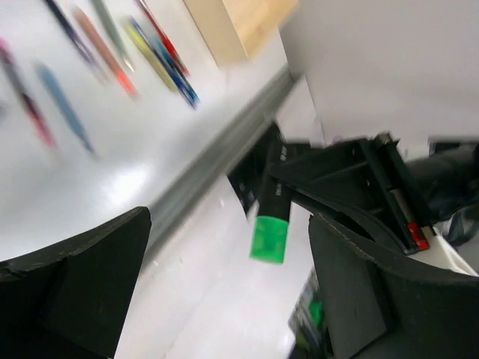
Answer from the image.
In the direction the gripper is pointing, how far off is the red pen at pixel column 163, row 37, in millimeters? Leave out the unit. 356
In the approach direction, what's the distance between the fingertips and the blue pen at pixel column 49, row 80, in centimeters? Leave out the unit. 20.8
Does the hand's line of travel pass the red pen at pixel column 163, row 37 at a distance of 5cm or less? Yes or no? no
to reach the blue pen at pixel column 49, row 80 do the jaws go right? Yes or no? no
